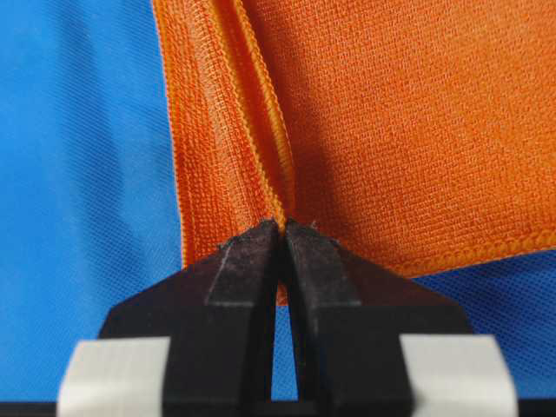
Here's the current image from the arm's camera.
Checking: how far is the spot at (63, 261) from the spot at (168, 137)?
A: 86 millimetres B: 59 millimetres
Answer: B: 59 millimetres
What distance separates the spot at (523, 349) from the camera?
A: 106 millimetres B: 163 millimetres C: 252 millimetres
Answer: B: 163 millimetres
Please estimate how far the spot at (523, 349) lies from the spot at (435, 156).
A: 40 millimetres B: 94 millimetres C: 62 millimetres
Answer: C: 62 millimetres
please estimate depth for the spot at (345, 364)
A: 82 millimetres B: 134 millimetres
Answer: A: 82 millimetres
